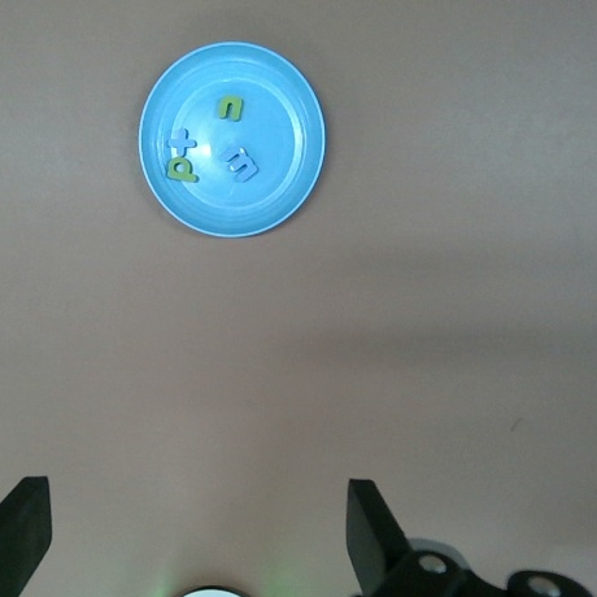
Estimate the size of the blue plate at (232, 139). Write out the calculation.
Actual size: about 19.7 cm
Edges: (189, 224), (274, 54)
Size in pixels = sqrt((274 - 189)^2 + (224 - 54)^2) = 190 px
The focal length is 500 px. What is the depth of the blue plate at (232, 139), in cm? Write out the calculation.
Depth = focal length * actual size / size in pixels = 500 * 19.7 / 190 = 51.8 cm
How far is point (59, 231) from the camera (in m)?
0.591
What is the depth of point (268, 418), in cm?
63.0
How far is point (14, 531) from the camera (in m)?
0.126
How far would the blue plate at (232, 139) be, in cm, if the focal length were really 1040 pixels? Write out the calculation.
Depth = focal length * actual size / size in pixels = 1040 * 19.7 / 190 = 107.8 cm
